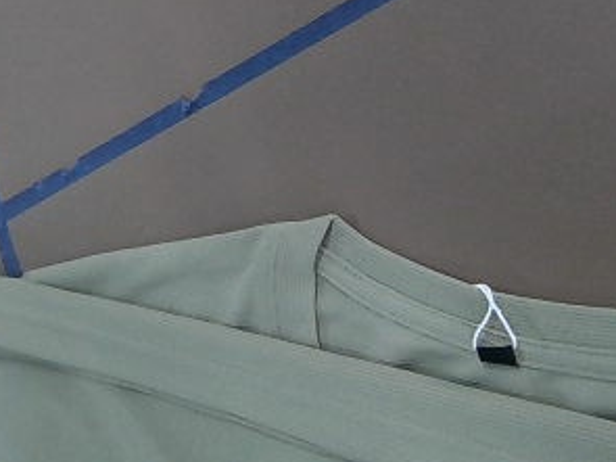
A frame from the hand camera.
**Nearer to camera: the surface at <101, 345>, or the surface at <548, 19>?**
the surface at <548, 19>

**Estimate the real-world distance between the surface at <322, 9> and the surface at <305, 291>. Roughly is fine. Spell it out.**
twelve centimetres

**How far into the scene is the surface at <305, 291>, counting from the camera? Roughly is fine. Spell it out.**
forty-one centimetres

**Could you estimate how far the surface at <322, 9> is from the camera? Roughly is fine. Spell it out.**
forty-two centimetres

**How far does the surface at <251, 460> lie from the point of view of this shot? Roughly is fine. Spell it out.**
forty-three centimetres

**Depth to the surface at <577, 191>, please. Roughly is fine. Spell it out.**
thirty-seven centimetres

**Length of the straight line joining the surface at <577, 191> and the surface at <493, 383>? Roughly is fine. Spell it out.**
eight centimetres

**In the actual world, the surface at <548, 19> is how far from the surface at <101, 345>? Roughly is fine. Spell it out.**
twenty-five centimetres

